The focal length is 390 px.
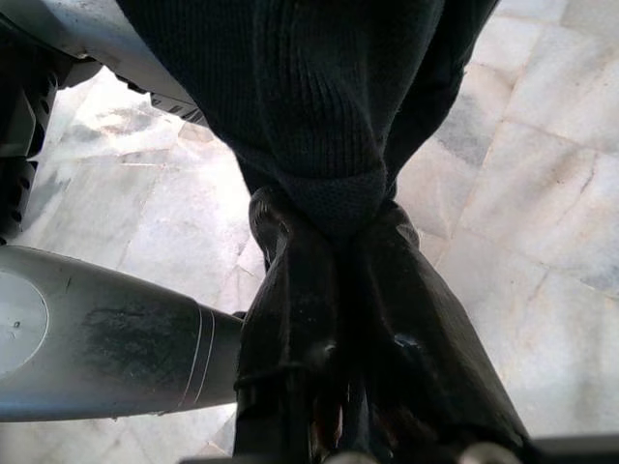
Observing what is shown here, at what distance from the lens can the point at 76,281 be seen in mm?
205

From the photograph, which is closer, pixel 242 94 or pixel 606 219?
pixel 242 94

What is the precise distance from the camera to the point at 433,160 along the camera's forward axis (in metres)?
0.858

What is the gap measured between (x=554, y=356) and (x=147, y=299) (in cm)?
74.6

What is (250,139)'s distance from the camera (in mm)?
74

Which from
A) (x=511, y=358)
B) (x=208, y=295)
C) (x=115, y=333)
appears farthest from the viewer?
(x=208, y=295)

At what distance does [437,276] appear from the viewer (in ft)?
0.211

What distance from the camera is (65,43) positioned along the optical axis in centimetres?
21.7

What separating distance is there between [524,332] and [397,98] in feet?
2.595

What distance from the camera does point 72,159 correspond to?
0.998 meters

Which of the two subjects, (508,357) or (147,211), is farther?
(147,211)

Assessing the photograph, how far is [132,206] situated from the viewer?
930 mm

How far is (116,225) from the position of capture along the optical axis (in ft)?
3.028

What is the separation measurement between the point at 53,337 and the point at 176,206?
756 millimetres

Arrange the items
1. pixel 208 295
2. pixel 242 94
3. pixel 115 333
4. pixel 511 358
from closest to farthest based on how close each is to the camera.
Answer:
pixel 242 94 < pixel 115 333 < pixel 511 358 < pixel 208 295

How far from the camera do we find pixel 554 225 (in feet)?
2.513

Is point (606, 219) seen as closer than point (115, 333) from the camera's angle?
No

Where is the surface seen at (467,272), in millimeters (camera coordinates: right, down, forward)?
(317, 86, 786)

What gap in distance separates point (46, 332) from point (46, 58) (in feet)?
0.503

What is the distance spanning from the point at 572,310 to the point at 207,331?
28.48 inches

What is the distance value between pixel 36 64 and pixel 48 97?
1.8 cm

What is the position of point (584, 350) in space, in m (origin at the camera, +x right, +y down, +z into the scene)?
(0.493, 0.218, 0.698)

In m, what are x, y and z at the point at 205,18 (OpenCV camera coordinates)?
(-0.018, -0.037, 0.067)
